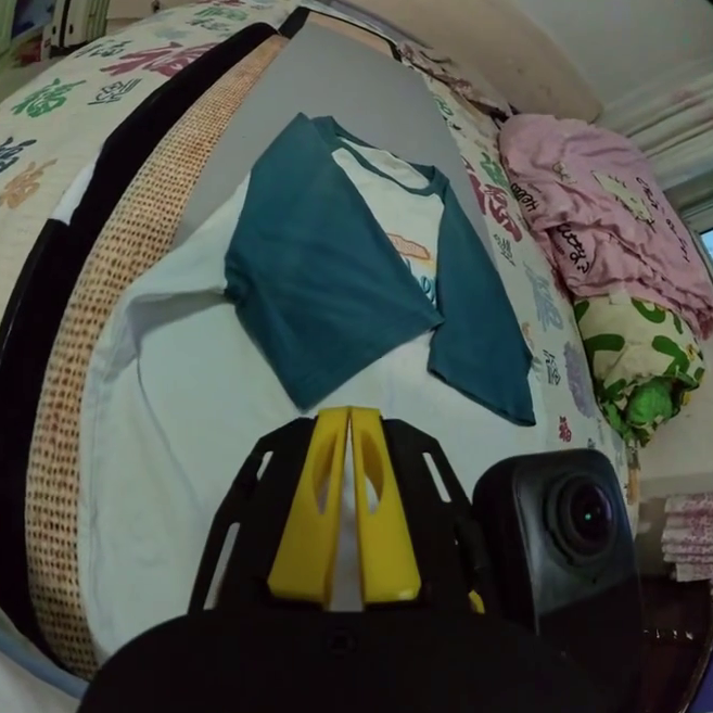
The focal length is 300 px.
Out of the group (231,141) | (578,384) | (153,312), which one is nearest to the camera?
(153,312)

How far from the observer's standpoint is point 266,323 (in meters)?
0.217

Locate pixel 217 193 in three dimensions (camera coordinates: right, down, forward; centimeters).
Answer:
(-12.3, -15.2, 24.1)

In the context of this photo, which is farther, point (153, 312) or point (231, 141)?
point (231, 141)

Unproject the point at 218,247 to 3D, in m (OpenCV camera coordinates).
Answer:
(-0.104, -0.086, 0.214)

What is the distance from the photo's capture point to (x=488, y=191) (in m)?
0.586

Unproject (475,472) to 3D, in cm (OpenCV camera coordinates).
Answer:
(12.5, 11.6, 28.3)

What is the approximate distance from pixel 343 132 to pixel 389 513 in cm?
45.4

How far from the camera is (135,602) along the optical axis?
0.374ft

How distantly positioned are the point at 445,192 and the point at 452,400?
0.327 metres

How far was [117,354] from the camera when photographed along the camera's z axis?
158 mm

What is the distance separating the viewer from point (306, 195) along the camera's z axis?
11.08 inches

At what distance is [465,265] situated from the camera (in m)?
0.380

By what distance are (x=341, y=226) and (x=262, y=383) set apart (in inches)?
7.00

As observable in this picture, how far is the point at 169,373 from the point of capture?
0.581 ft

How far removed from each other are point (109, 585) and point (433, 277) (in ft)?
1.334

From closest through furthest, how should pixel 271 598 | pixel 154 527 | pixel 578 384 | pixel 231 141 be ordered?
pixel 271 598
pixel 154 527
pixel 231 141
pixel 578 384

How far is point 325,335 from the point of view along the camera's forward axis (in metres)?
0.242

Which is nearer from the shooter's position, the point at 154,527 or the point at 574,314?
the point at 154,527

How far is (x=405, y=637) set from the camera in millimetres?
39

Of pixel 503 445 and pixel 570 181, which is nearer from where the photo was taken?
pixel 503 445

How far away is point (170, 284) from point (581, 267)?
821 millimetres

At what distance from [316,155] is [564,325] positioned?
0.592m
